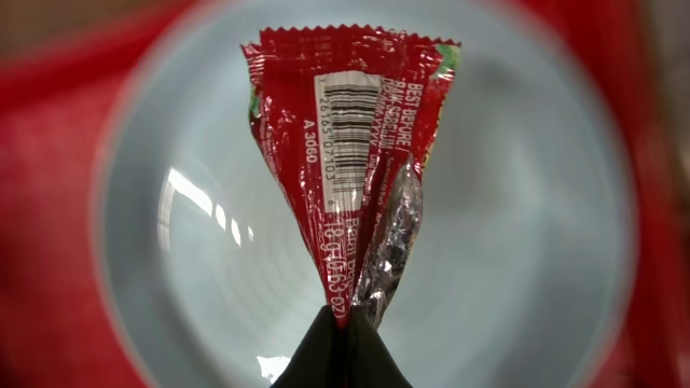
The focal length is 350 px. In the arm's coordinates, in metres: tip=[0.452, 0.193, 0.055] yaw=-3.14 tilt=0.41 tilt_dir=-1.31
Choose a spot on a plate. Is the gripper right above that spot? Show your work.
Plate: pixel (509, 303)
Where the gripper would land: (354, 275)
Offset right in the image ≈ 0.059 m
Offset up in the image ≈ -0.008 m
Image right, in the arm's axes = (cos(yaw), sin(yaw)) = (cos(-3.14), sin(-3.14)) = (-1.000, -0.002)
Image up, in the arm's axes = (-sin(yaw), cos(yaw)) = (0.002, -1.000)
Move = offset right × image right + offset up × image up = 0.059 × (-1.000, -0.002) + (-0.008) × (0.002, -1.000) = (-0.059, 0.008) m
Target = tip + move = (0.452, 0.193) + (-0.059, 0.008) = (0.393, 0.201) m
Length of the move = √((-0.059)² + 0.008²) = 0.060 m
Lined up (within 0.02 m)? 0.060 ≥ 0.02, so no
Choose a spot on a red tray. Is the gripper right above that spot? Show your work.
Red tray: pixel (60, 349)
Where the gripper would land: (354, 275)
Offset right in the image ≈ -0.137 m
Offset up in the image ≈ -0.041 m
Image right, in the arm's axes = (cos(yaw), sin(yaw)) = (cos(-3.14), sin(-3.14)) = (-1.000, -0.002)
Image up, in the arm's axes = (-sin(yaw), cos(yaw)) = (0.002, -1.000)
Move = offset right × image right + offset up × image up = -0.137 × (-1.000, -0.002) + (-0.041) × (0.002, -1.000) = (0.137, 0.041) m
Target = tip + move = (0.452, 0.193) + (0.137, 0.041) = (0.589, 0.234) m
Length of the move = √(0.137² + 0.041²) = 0.143 m
Lined up (within 0.02 m)? 0.143 ≥ 0.02, so no
